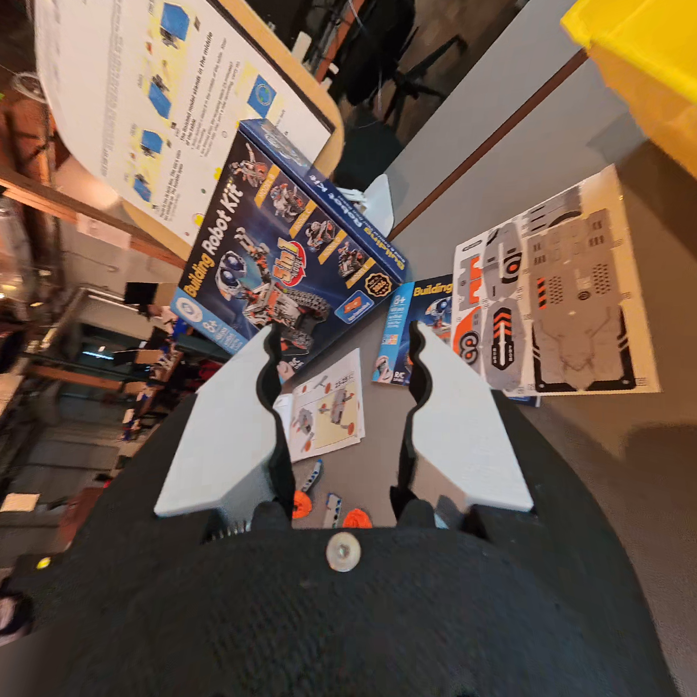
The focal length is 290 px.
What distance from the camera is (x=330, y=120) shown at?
31.8 cm

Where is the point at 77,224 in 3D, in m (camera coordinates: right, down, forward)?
(-2.754, -1.260, 2.972)

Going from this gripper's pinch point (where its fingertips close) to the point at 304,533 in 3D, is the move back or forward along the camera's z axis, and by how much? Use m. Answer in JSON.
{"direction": "back", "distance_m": 0.100}

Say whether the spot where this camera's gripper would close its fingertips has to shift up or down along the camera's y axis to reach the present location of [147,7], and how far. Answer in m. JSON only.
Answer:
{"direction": "up", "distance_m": 0.320}

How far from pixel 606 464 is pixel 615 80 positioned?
8.49 inches

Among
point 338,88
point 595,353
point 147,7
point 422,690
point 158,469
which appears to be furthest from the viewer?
point 338,88

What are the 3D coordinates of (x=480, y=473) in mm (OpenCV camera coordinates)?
(30, 29, 67)

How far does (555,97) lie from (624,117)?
0.084m

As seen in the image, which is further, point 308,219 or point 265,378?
point 308,219

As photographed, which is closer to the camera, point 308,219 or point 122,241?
point 308,219

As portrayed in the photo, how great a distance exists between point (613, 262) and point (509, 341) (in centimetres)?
8.0

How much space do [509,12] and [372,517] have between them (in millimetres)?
2424

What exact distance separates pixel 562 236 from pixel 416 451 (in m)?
0.241

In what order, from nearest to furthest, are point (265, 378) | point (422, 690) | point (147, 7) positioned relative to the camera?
point (422, 690)
point (265, 378)
point (147, 7)

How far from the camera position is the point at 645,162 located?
19.7 centimetres

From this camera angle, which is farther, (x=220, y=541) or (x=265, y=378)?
(x=265, y=378)

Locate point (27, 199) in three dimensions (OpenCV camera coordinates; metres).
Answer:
(-3.005, -1.398, 2.737)

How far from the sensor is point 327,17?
1248 mm

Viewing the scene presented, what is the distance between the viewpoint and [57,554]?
450.4 cm

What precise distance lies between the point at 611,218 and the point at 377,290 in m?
0.208

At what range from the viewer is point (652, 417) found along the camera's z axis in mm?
158

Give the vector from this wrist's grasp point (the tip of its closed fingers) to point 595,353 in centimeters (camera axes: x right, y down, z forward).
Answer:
(15.9, 1.7, 3.3)

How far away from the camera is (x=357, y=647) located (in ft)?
0.133

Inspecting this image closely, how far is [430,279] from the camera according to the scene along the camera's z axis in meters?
0.326

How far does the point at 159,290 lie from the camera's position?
2472mm

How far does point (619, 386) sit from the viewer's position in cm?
17.2

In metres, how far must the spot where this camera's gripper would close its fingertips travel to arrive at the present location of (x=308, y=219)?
0.208
